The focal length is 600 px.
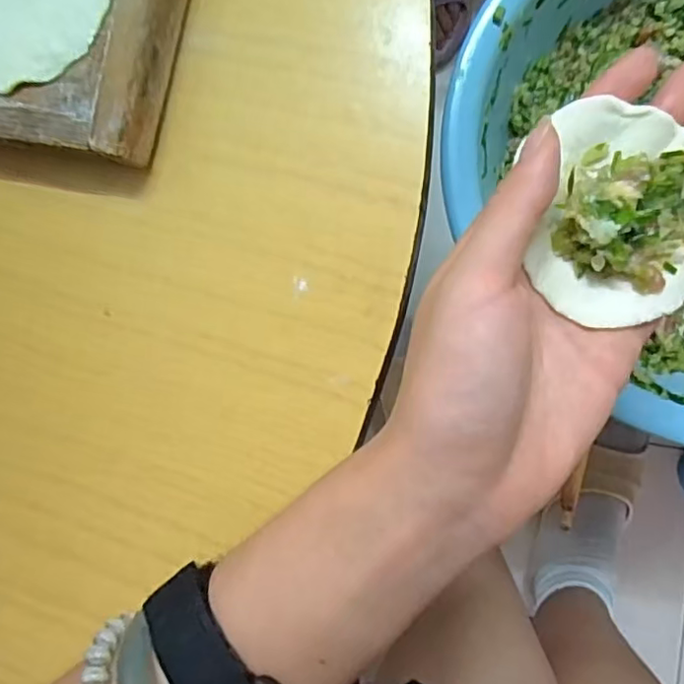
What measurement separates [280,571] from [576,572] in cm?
53.5

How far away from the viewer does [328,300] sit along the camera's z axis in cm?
24.7

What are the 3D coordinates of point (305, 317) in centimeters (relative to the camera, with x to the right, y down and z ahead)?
(-1.5, -1.1, 24.9)

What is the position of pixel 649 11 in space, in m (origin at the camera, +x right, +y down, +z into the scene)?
(0.211, -0.228, 0.379)

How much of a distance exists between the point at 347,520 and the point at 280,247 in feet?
0.381

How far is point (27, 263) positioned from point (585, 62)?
36.2 centimetres

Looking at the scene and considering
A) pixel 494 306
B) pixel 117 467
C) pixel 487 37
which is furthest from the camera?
pixel 487 37

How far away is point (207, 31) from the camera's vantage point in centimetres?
25.6

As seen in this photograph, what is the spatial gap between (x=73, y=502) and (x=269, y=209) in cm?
15.5

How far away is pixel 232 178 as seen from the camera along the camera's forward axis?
0.253 meters

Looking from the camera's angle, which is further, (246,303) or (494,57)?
(494,57)

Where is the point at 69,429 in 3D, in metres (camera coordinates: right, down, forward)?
(-0.121, 0.037, 0.276)

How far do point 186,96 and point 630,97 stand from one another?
18.3 cm

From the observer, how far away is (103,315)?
0.887ft

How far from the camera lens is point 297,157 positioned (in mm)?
247

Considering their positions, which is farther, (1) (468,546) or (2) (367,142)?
(2) (367,142)

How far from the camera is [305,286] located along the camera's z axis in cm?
24.9

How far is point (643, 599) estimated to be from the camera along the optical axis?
719mm

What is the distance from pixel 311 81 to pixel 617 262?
14.6cm

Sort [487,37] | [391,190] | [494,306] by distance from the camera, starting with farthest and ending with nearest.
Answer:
[487,37] → [391,190] → [494,306]

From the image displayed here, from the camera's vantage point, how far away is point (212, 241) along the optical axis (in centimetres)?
26.0

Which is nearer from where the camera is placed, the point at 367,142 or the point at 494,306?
the point at 494,306

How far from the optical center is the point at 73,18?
0.775 feet
